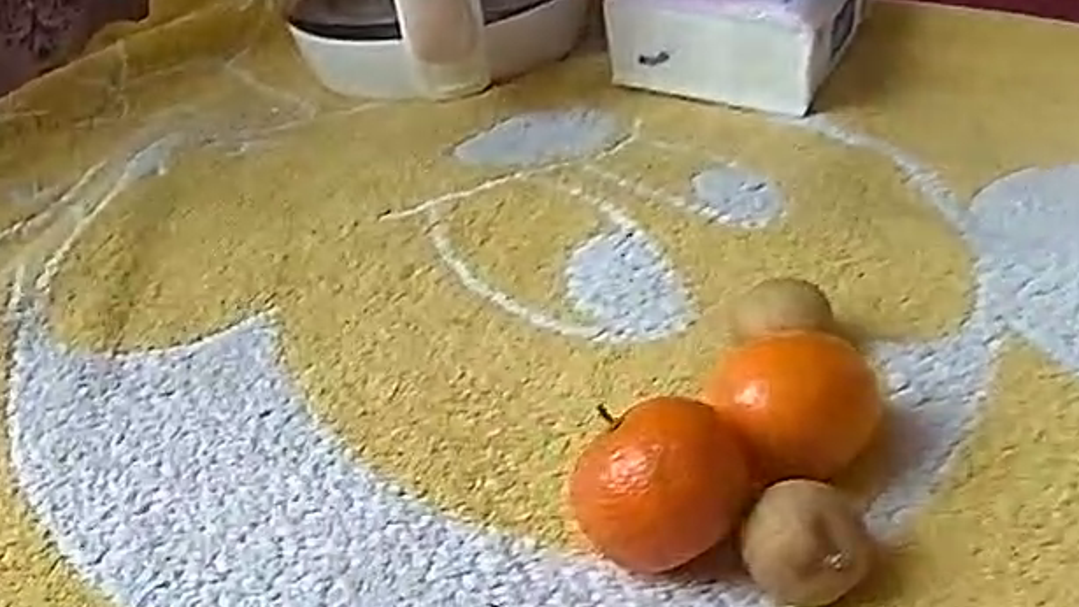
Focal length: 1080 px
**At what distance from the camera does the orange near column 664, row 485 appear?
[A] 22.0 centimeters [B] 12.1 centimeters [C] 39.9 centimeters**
[A]

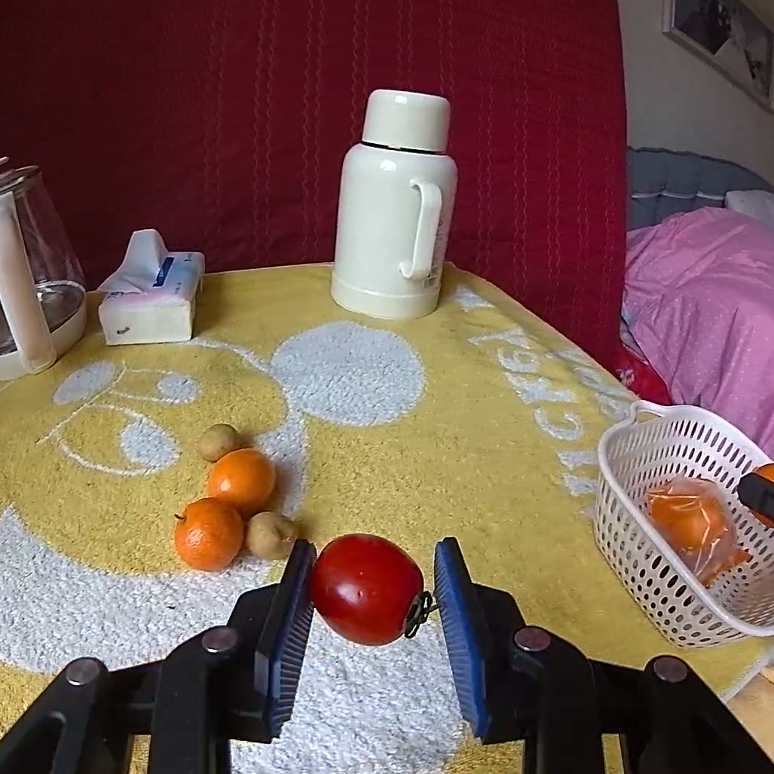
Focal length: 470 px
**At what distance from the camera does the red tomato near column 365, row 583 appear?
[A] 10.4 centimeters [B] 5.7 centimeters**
[A]

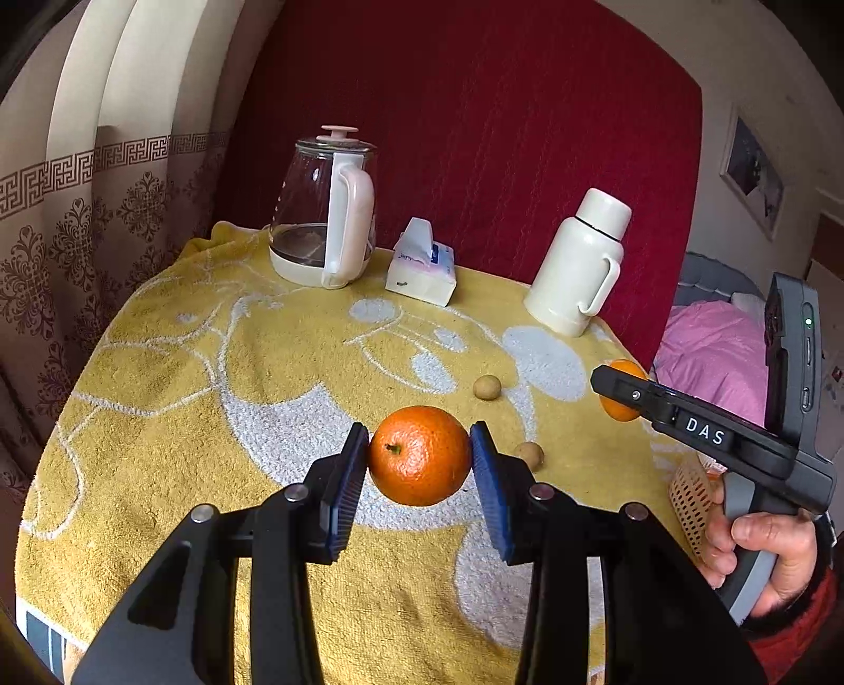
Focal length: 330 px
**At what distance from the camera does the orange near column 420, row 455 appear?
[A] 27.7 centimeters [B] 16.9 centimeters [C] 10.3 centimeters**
[C]

